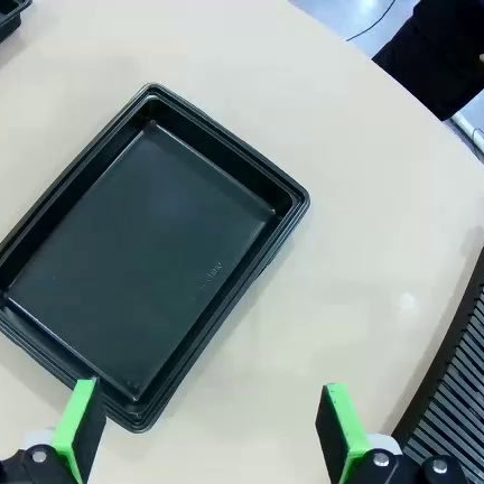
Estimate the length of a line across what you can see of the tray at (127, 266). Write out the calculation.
Physical size ~ 13.4 cm
Edge pixels: (51, 186), (225, 315)
Apparent size = sqrt((225 - 51)**2 + (315 - 186)**2) = 217 px
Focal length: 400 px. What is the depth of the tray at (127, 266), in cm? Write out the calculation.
Depth = focal length * physical size / apparent size = 400 * 13.4 / 217 = 24.7 cm
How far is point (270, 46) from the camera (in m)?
0.312
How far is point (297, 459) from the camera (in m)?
0.261
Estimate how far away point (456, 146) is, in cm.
33.1
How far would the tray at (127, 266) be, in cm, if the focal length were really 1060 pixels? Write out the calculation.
Depth = focal length * physical size / apparent size = 1060 * 13.4 / 217 = 65.5 cm
